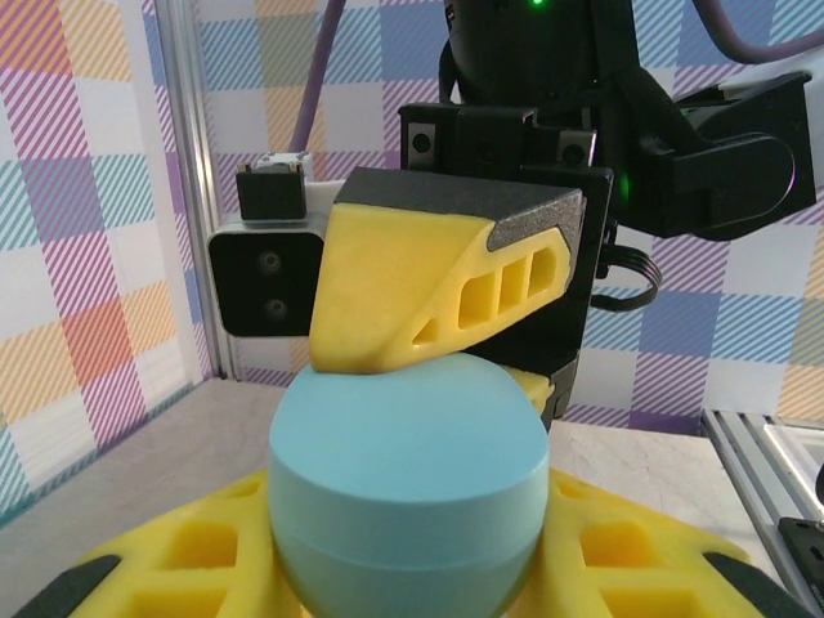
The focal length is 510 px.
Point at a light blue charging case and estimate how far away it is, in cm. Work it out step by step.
Position in the image: (410, 473)
Edge pixels: (269, 486), (547, 486)
Apparent size = 547 − 269 = 278 px
Real size ≈ 3.6 cm
Depth = focal length × real size / apparent size = 510 × 3.6 / 278 = 6.6 cm
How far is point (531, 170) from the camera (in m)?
0.135
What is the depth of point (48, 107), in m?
0.548
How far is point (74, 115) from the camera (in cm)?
57.9
